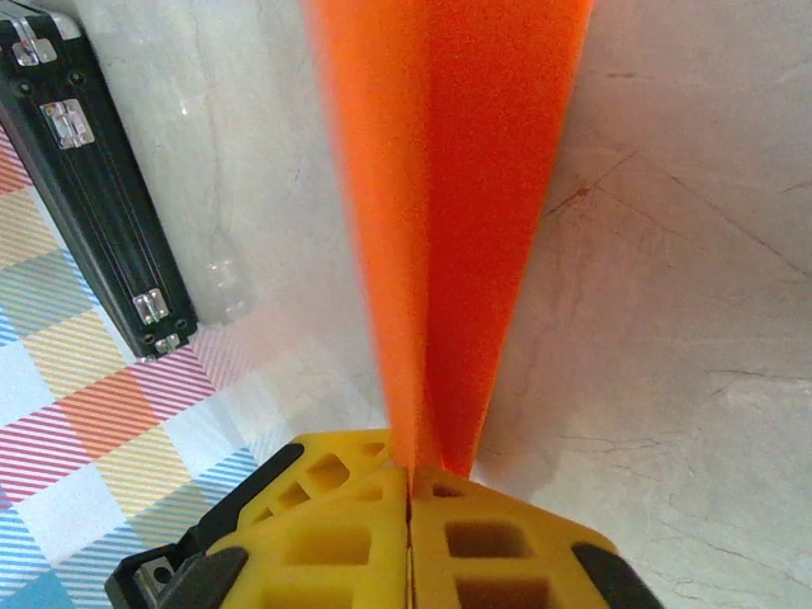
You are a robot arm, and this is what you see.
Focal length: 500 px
Measured only along the gripper's pointing direction, how far away from the fingertips is the folded paper at column 444, row 192 in cm? Digits only.
5.0

sideways + vertical offset from gripper axis to the folded paper at column 444, row 192
Answer in cm.
right: 0.9 / up: 4.5

